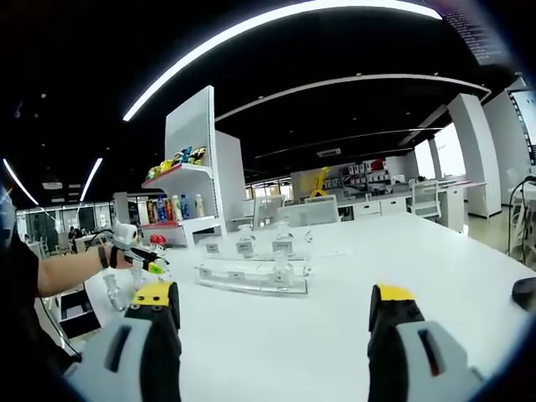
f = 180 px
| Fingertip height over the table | 155 mm. |
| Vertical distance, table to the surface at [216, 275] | 35 mm. |
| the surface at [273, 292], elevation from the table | 0 mm. |
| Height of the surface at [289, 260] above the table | 71 mm. |
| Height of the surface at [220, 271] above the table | 48 mm. |
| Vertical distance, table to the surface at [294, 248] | 94 mm. |
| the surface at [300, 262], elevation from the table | 65 mm. |
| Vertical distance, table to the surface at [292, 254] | 82 mm. |
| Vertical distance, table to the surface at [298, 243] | 102 mm. |
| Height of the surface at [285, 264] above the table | 65 mm. |
